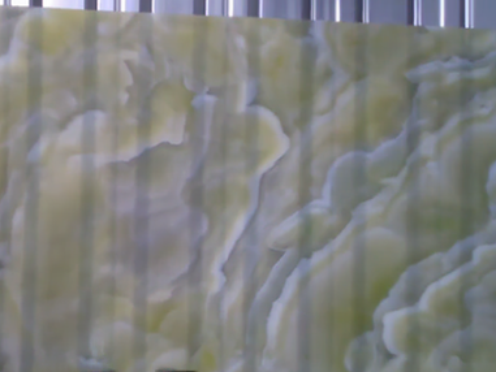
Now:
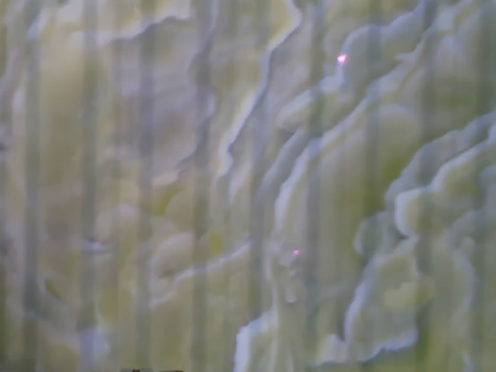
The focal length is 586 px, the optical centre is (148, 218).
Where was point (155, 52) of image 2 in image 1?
[150, 175]
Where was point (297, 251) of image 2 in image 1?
[289, 369]
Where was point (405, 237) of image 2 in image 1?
[394, 356]
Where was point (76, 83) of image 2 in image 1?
[74, 204]
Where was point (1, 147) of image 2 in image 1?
[0, 265]
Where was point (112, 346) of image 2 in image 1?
out of view
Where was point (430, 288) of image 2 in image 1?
out of view
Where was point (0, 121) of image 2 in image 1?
[0, 240]
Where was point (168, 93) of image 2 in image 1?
[163, 213]
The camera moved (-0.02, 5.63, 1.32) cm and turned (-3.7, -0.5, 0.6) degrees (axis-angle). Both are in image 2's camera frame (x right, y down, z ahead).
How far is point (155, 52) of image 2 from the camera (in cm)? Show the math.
Same point in image 1: (150, 175)
Lens distortion: small
Corrected for the turn = (150, 175) rotated by (3.7, 0.5, -0.6) degrees = (154, 137)
Parallax in y = 137 - 52 = 85 px
Pixels from centre = 137 - 218 = -81 px
Depth = (focal length × move down - pixels from centre × move ahead) / parallax = (586 × 5.63 - (-81) × 1.32) / 85 = (3299.18 - (-106.92)) / 85 = 3406.1 / 85 = 40.1 cm
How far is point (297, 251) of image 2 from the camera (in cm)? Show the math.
Same point in image 1: (289, 369)
Lens distortion: small
Corrected for the turn = (289, 369) rotated by (3.7, 0.5, -0.6) degrees = (294, 328)
Parallax in y = 328 - 251 = 77 px
Pixels from centre = 328 - 218 = 110 px
Depth = (focal length × move down - pixels from centre × move ahead) / parallax = (586 × 5.63 - 110 × 1.32) / 77 = (3299.18 - 145.2) / 77 = 3153.98 / 77 = 41.0 cm
